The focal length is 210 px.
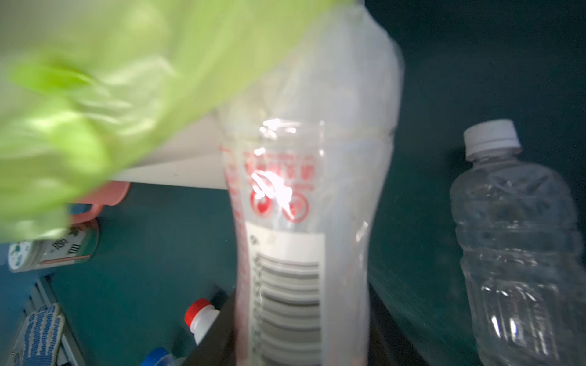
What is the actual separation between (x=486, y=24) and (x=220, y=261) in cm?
39.6

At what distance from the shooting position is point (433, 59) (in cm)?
21.9

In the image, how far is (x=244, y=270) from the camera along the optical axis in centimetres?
5.6

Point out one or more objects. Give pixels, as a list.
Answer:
- milky bottle (301, 190)

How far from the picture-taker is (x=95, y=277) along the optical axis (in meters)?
0.386

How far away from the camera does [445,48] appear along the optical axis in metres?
0.217

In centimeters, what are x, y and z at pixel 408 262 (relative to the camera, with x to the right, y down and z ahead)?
(10.9, 8.2, 19.4)

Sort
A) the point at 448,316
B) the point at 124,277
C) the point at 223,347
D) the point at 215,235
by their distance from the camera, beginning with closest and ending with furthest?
the point at 223,347 < the point at 448,316 < the point at 215,235 < the point at 124,277

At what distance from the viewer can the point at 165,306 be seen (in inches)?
11.88

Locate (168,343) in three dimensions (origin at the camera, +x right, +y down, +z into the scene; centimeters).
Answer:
(-17.7, 22.9, 28.7)

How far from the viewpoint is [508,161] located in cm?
14.2

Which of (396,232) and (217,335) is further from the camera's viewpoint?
(396,232)

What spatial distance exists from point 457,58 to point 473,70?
1.9 cm

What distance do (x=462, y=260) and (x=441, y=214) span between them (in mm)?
42

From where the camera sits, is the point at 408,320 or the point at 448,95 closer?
the point at 408,320

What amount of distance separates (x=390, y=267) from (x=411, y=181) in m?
0.082

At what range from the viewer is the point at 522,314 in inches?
4.82

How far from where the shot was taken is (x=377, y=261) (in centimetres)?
20.4
